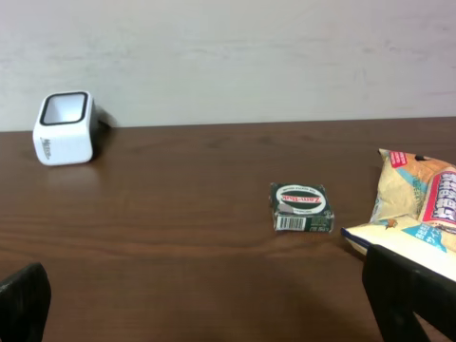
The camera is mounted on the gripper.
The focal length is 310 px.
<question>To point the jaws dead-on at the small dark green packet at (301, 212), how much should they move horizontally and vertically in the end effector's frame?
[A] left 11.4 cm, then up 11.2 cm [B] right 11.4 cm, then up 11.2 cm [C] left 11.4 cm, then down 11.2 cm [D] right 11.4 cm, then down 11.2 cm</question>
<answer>[D]</answer>
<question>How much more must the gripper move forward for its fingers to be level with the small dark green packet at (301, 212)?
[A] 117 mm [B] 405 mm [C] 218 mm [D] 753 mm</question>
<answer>[C]</answer>
